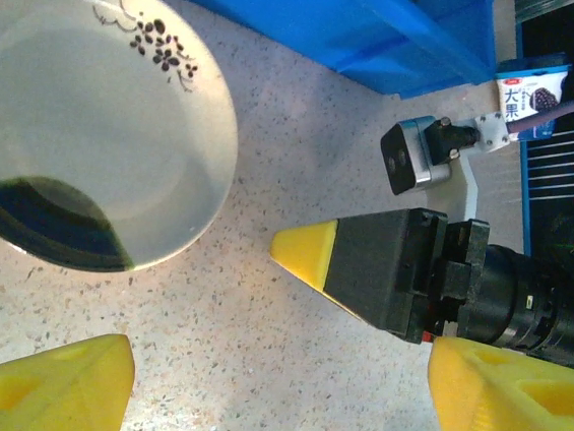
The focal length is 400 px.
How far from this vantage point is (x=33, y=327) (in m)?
0.179

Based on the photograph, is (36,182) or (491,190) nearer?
(36,182)

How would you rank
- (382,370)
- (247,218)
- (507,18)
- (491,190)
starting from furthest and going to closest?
(507,18), (491,190), (382,370), (247,218)

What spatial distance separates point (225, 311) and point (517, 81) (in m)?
0.535

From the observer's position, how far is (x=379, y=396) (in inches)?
14.17

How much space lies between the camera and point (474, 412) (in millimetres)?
75

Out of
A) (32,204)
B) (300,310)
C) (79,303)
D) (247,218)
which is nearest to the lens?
(32,204)

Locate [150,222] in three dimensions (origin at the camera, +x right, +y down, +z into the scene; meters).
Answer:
(-0.076, 0.004, 0.219)

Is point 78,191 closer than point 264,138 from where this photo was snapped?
Yes

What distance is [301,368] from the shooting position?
0.969 feet

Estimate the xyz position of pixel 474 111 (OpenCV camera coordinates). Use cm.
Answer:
(26.0, -14.4, 55.3)

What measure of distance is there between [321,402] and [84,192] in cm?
23.1

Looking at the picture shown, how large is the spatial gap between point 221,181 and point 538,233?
0.668 metres

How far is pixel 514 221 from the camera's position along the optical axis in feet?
2.096

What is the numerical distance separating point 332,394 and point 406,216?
0.635 ft

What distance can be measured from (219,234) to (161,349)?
7.6 centimetres

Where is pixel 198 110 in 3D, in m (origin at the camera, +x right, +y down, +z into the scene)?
(-0.054, -0.064, 0.239)

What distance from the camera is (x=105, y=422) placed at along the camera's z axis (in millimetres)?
80

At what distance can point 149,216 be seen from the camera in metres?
0.220

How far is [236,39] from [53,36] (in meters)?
0.119

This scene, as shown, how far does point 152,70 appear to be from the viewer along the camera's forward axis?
225 millimetres

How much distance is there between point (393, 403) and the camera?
1.228 ft

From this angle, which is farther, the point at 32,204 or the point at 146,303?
the point at 146,303
